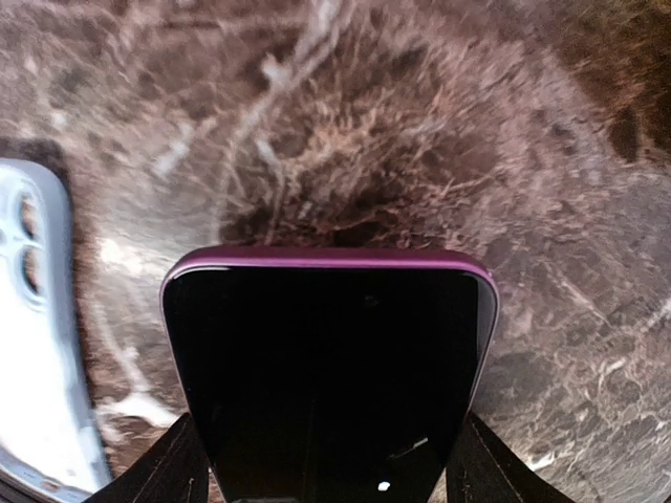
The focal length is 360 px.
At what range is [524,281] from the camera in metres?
0.093

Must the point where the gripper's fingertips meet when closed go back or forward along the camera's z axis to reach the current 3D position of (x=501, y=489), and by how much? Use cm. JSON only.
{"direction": "back", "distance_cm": 3.4}

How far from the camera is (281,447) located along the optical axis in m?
0.090

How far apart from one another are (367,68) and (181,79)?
0.044 meters

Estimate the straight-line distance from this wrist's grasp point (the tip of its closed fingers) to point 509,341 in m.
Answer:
0.061

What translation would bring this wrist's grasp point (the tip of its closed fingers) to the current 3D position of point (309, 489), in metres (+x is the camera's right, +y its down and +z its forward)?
(-0.005, 0.024, 0.004)

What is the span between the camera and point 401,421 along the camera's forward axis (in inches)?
3.43

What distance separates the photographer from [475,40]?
7.3 cm

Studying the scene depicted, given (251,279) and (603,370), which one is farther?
(603,370)

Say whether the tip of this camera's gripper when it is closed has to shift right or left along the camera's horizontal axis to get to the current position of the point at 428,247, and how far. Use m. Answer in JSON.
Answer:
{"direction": "right", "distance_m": 0.025}

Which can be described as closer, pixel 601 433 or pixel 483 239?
pixel 483 239

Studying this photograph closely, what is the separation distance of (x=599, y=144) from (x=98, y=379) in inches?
6.86

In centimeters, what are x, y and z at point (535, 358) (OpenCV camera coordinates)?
(6.9, 3.5, 10.1)

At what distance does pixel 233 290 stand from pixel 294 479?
0.217ft

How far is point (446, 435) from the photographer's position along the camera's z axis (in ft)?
0.293

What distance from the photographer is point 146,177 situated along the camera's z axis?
0.265 ft

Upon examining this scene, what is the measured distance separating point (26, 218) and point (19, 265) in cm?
1.6

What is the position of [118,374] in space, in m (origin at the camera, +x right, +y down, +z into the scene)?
(-0.067, 0.039, 0.098)

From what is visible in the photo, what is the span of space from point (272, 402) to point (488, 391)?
0.070 m

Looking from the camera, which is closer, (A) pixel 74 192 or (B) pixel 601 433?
(A) pixel 74 192

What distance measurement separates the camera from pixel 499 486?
0.061 meters

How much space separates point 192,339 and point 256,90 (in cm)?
5.9

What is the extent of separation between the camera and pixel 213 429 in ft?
0.286

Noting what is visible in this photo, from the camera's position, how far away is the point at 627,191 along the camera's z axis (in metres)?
0.085

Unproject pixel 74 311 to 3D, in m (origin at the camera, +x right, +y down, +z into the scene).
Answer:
(-0.077, 0.018, 0.091)
